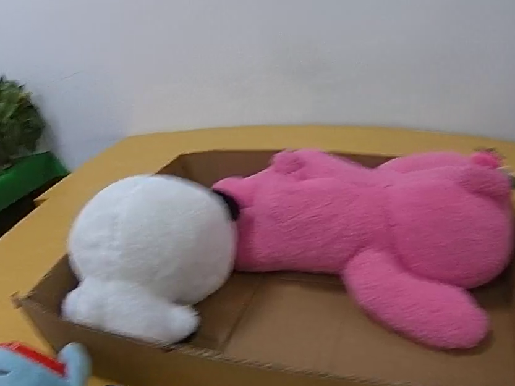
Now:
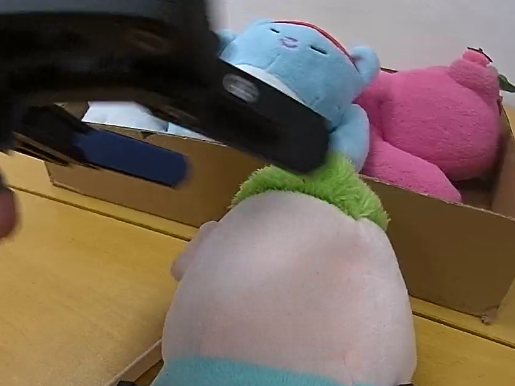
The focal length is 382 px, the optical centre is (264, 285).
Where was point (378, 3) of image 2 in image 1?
[337, 56]
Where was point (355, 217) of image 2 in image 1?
moved
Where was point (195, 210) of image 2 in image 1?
out of view
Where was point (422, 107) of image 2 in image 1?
[438, 229]
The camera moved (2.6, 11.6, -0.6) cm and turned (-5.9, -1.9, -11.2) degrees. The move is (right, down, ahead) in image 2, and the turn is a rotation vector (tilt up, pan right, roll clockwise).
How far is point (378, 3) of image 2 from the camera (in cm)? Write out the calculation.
Same point in image 1: (337, 56)
Lens distortion: too large to triangulate
Estimated depth ≈ 69.0 cm
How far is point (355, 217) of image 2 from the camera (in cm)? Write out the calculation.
Same point in image 1: it moved, so can't triangulate
Estimated depth ≈ 12.8 cm
